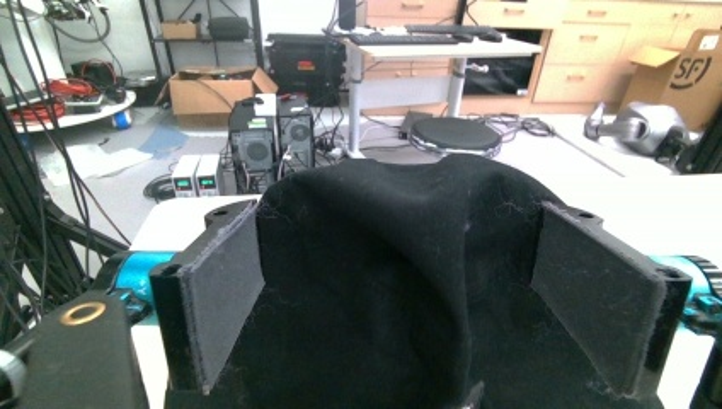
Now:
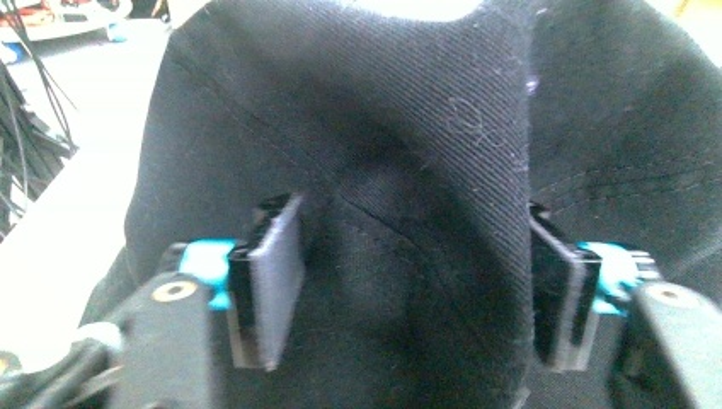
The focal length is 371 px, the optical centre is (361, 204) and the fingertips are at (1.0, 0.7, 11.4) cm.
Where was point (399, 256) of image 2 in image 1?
[405, 310]
